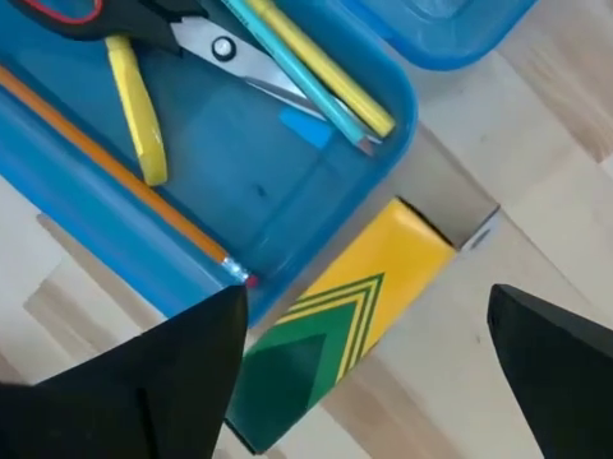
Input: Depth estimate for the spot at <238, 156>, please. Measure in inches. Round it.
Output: 8 inches
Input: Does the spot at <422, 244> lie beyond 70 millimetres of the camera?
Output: yes
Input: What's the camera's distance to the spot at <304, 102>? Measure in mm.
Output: 190 millimetres
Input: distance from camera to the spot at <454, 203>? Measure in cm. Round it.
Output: 19 centimetres
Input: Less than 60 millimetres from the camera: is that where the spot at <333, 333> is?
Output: no
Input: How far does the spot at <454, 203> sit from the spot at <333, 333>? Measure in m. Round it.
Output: 0.09 metres
